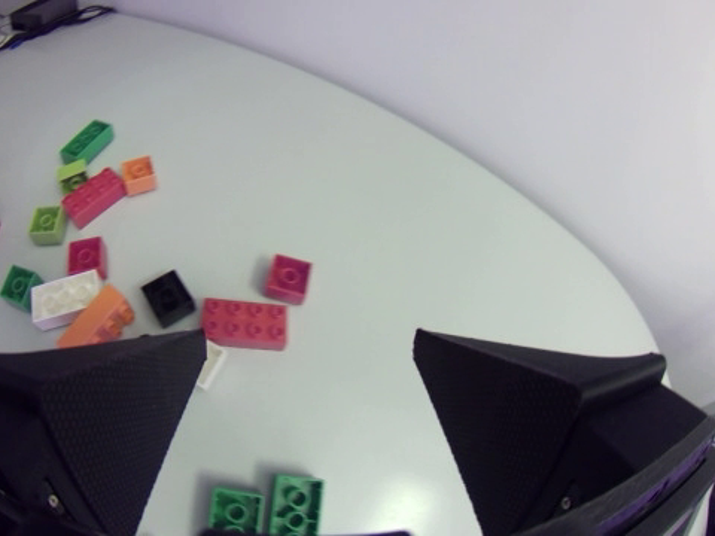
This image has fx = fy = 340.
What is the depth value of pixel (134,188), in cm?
Approximately 26.3 cm
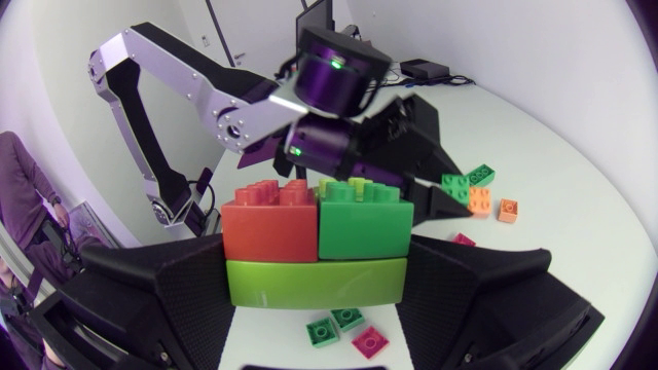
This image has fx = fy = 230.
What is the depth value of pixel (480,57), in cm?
Approximately 61.8 cm
